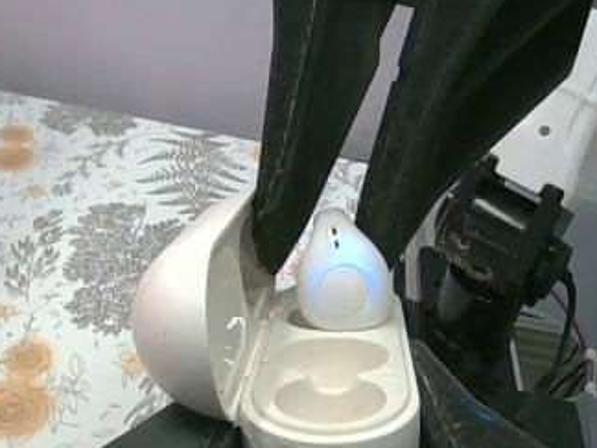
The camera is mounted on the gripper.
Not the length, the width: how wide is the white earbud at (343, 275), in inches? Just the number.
0.6

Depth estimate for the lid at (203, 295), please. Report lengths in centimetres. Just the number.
9.2

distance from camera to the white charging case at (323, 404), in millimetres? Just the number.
93

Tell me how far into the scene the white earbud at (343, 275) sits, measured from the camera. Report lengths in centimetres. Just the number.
11.8

